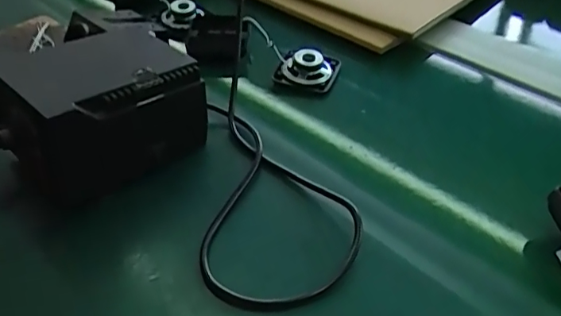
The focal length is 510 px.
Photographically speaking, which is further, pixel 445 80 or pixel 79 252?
pixel 445 80

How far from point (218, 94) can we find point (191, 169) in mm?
79

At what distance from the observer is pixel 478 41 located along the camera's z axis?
63.7 cm

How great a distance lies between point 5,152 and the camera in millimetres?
416

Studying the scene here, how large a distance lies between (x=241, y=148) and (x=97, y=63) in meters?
0.165

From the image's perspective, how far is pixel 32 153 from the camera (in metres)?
0.416

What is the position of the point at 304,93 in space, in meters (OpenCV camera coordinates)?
(0.026, -0.071, 0.554)

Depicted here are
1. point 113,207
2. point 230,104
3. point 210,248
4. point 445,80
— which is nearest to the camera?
point 210,248

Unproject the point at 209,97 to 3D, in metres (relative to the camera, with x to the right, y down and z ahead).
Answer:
(-0.066, -0.056, 0.469)

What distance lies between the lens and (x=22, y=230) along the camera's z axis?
0.452 m

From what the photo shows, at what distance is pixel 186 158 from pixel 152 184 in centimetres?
3.8

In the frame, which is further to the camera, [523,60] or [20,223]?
[523,60]

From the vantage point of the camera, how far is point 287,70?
1.899 feet

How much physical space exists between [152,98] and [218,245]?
128mm

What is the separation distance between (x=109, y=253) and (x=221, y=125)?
6.30 inches

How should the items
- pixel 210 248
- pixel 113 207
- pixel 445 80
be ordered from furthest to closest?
pixel 445 80 → pixel 113 207 → pixel 210 248

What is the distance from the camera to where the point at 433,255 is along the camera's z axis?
0.394 m

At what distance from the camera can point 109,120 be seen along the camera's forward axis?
0.396 m

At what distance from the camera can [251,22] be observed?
588 millimetres

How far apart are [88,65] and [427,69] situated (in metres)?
0.368

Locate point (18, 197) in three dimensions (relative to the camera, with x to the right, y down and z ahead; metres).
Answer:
(-0.230, 0.035, 0.446)

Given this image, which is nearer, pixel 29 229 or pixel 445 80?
pixel 29 229

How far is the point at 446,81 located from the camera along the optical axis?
0.569 m
